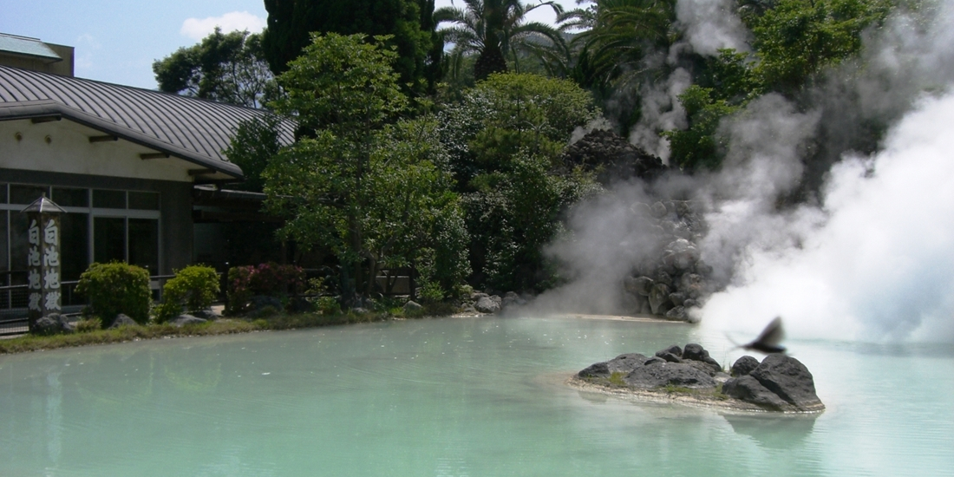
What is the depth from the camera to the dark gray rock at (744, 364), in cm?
983.6
